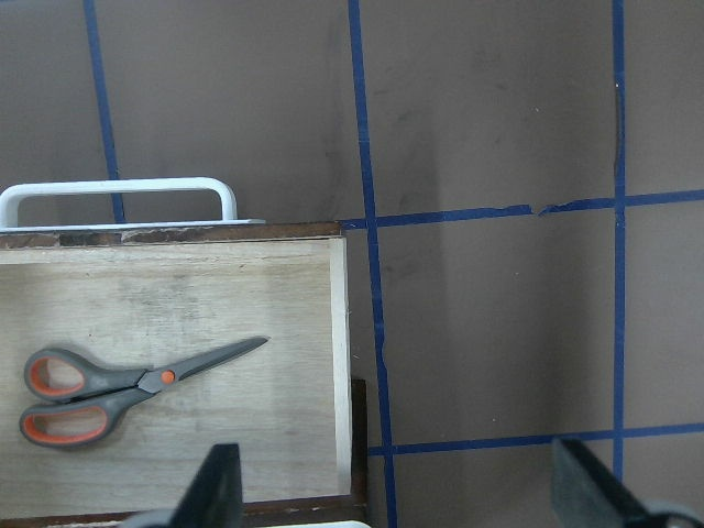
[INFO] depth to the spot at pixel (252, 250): 338 mm
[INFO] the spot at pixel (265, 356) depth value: 391 mm
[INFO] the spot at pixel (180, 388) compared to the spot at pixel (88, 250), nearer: the spot at pixel (88, 250)
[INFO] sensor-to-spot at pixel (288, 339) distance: 390 mm
